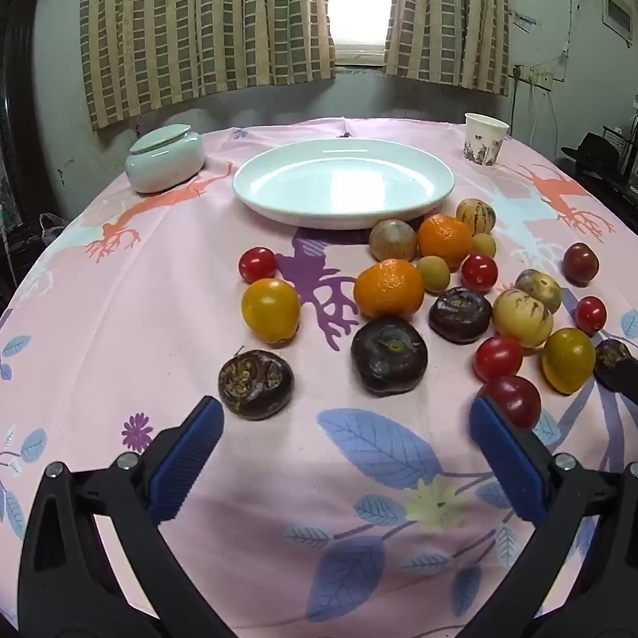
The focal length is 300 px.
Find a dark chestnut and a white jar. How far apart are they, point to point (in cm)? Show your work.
Dark chestnut: pixel (388, 350), depth ≈ 16.6 cm
White jar: pixel (166, 157), depth ≈ 34.7 cm
Gap across the image ≈ 38.0 cm
Depth gap = 34.7 − 16.6 = 18.1 cm
Total distance = √(gap across the image² + depth gap²) = √(38.0² + 18.1²) = 42.1 cm
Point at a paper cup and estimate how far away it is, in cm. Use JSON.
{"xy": [486, 132], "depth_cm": 35.9}
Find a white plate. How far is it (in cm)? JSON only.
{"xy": [327, 183], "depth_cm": 34.6}
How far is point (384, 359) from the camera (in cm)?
16.1
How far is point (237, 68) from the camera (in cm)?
68.0
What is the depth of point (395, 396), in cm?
16.9
